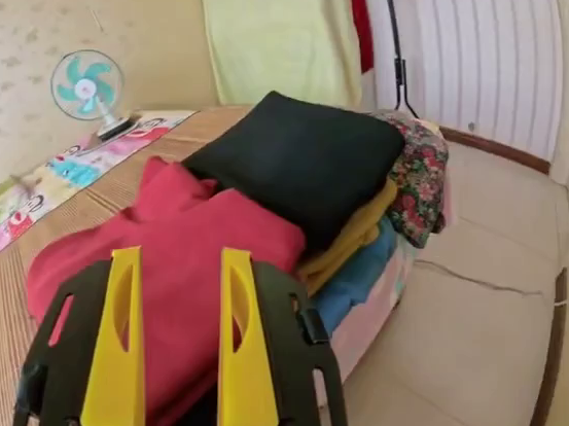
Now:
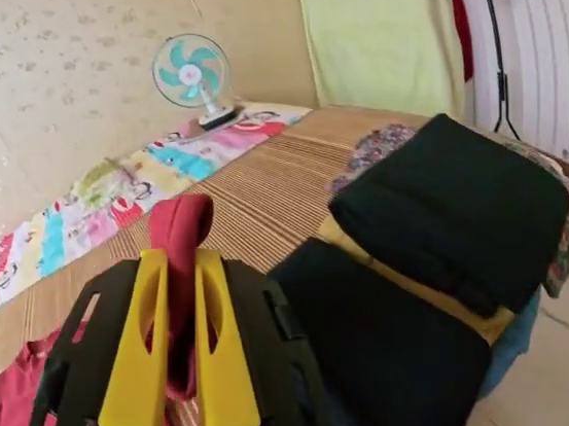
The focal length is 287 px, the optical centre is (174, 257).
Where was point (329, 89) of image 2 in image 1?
[230, 92]
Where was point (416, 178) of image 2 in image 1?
[233, 148]
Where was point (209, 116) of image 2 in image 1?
[106, 127]
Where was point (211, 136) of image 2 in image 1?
[105, 146]
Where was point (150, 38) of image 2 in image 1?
[53, 56]
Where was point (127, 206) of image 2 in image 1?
[20, 219]
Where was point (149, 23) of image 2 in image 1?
[50, 42]
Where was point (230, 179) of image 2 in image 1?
[107, 183]
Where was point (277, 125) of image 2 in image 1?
[161, 129]
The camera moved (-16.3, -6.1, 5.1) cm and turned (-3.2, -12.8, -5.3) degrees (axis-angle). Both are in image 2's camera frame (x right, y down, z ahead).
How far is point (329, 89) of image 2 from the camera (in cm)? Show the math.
Same point in image 1: (230, 92)
Lens distortion: too large to triangulate
Depth by eye: about 158.1 cm
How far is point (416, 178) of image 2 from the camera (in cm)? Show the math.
Same point in image 1: (233, 148)
Lens distortion: too large to triangulate
Depth by eye: about 33.0 cm
